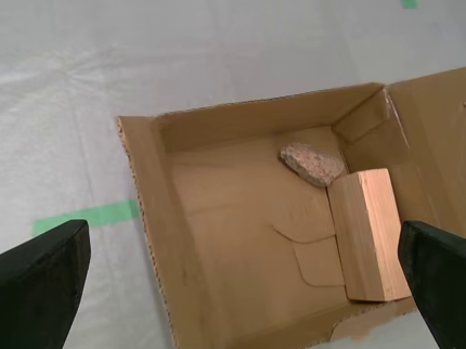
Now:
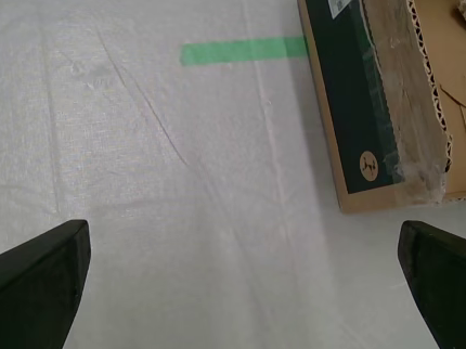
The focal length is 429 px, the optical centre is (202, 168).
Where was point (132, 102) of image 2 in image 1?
out of view
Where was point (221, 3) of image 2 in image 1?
[70, 177]
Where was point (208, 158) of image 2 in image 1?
hidden
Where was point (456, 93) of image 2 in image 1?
[287, 230]
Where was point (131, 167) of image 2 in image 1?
out of view
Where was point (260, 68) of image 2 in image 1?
[108, 232]
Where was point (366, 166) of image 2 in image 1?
hidden
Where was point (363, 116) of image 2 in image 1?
hidden
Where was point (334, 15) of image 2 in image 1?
hidden
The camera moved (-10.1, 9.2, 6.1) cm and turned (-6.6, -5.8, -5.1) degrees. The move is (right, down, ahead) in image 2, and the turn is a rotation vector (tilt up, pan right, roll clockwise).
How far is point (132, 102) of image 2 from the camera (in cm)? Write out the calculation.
In image 1: out of view, so can't triangulate
Estimated depth ~ 33.3 cm
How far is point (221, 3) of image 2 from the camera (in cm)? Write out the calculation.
In image 1: (70, 177)
Lens distortion: small
With the camera's turn undone = (70, 177) rotated by (6.6, 5.8, 5.1) degrees = (118, 118)
Shift in y = 118 - 3 = 115 px
Pixels from centre = 118 - 168 = -50 px
Depth = (focal length * move down - pixels from centre * move ahead) / shift = (429 * 9.2 - (-50) * 6.1) / 115 = (3946.8 - (-305)) / 115 = 4251.8 / 115 = 37.0 cm
